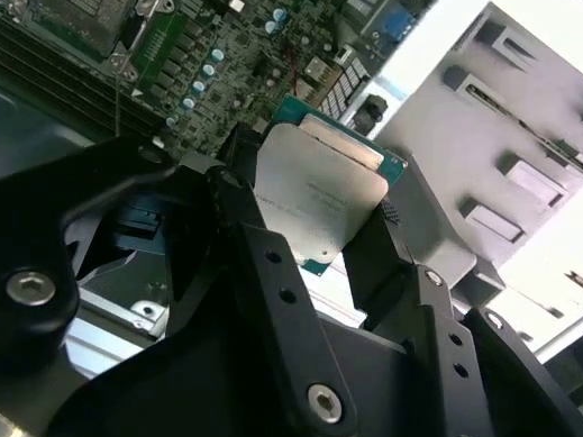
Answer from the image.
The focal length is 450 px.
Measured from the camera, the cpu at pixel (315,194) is 0.145 metres away.
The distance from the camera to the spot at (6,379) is 0.058 metres.
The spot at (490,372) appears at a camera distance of 0.106 metres.
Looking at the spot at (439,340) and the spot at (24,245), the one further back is the spot at (439,340).
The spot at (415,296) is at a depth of 0.113 metres.
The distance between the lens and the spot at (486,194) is 0.377 metres.
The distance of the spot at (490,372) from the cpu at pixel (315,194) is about 0.071 metres.
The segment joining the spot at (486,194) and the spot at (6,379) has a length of 0.380 metres.
